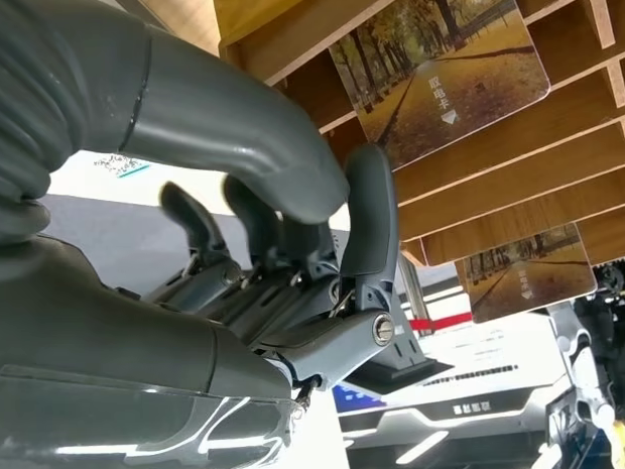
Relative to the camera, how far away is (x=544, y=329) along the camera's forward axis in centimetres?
664.2

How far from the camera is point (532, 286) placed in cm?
21.1

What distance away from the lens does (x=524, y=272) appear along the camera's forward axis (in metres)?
0.215

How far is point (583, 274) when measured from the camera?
0.198m

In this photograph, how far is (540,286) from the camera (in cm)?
20.9

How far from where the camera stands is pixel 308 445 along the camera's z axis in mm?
3411
